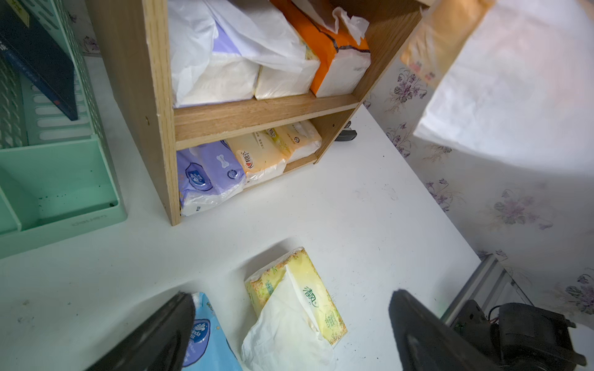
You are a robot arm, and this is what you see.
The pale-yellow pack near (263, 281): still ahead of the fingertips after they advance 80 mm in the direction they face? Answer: Yep
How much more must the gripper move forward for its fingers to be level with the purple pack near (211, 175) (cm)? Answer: 20.3 cm
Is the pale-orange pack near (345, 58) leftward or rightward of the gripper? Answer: Right
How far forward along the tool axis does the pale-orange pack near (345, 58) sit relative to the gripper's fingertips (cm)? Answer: 25.5 cm
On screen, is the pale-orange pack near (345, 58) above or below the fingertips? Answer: Above
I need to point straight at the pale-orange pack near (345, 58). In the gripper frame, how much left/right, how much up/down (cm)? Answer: Right 6.9 cm, up 10.2 cm
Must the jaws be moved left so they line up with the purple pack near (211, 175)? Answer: Yep
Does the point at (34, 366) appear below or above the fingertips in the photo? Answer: Below
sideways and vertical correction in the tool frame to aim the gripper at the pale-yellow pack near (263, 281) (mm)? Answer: Left 41 mm, down 146 mm
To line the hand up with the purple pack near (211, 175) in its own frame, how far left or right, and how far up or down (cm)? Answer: Left 11.6 cm, down 3.6 cm
